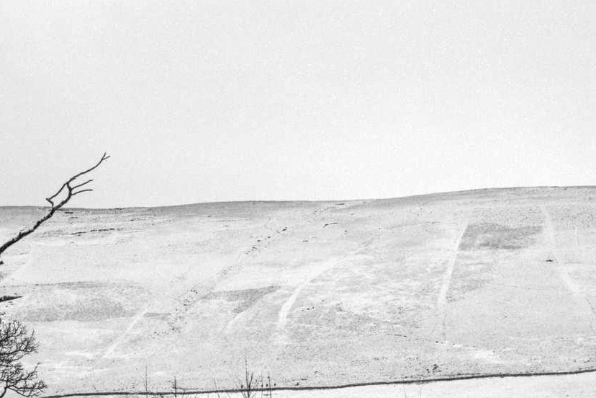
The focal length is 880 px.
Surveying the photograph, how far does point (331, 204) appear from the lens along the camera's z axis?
74.8m

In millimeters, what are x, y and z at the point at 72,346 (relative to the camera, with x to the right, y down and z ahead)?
(-10193, 6622, 38753)

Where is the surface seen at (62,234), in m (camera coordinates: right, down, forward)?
(-17.18, 2.57, 63.27)

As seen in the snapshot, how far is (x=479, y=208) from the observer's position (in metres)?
63.2

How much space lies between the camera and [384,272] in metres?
48.0

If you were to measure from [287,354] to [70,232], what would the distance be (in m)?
32.6

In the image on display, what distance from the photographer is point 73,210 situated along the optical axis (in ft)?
237

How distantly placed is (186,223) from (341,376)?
35.7 meters

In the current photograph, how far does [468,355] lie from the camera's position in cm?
3456

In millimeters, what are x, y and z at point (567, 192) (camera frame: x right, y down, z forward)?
(19657, -275, 67971)

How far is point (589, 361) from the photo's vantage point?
108 ft

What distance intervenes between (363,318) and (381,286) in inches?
210

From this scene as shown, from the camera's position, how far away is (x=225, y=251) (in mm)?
56327

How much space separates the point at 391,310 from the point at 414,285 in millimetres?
4376

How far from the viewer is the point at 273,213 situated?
231 feet

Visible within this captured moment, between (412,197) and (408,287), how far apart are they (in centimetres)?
2988

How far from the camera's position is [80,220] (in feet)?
228
